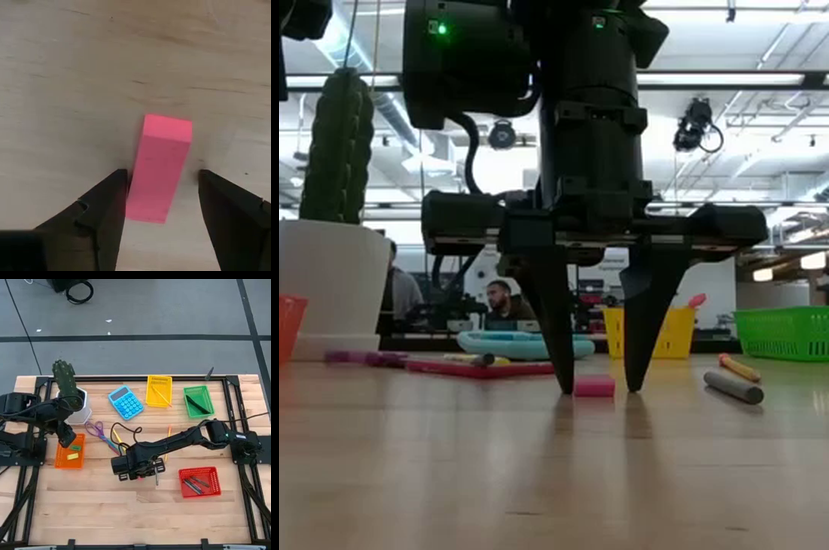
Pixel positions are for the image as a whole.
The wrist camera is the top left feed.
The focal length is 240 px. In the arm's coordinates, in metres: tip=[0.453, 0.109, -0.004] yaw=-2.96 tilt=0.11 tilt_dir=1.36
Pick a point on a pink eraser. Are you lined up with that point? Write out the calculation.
Pink eraser: at (160, 167)
Going straight down, the gripper lands at: (164, 179)
Offset right in the image ≈ -0.002 m
Offset up in the image ≈ 0.012 m
Image right, in the arm's axes = (cos(yaw), sin(yaw)) = (cos(-2.96), sin(-2.96)) = (-0.984, -0.181)
Image up, in the arm's axes = (-sin(yaw), cos(yaw)) = (0.181, -0.984)
Move = offset right × image right + offset up × image up = -0.002 × (-0.984, -0.181) + 0.012 × (0.181, -0.984) = (0.004, -0.011) m
Target = tip + move = (0.453, 0.109) + (0.004, -0.011) = (0.457, 0.098) m
Distance to move = √(0.004² + (-0.011)²) = 0.012 m
Lined up (within 0.02 m)? 0.012 < 0.02, so yes
